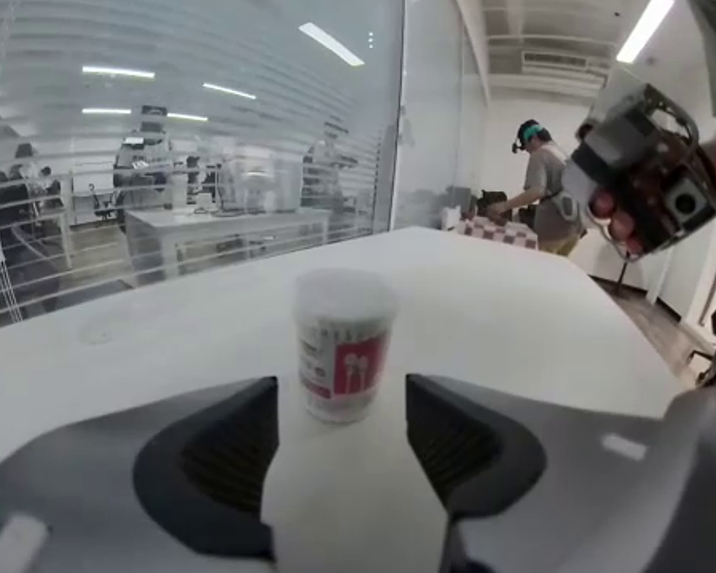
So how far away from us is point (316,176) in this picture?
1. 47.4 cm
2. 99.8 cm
1
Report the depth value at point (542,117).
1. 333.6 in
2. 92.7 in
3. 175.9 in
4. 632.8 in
2
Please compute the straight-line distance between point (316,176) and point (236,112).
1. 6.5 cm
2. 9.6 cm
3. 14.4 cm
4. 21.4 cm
4
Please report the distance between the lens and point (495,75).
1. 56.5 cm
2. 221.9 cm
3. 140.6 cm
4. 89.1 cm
2
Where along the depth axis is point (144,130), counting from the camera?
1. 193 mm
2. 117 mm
1
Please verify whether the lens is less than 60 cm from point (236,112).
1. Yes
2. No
1
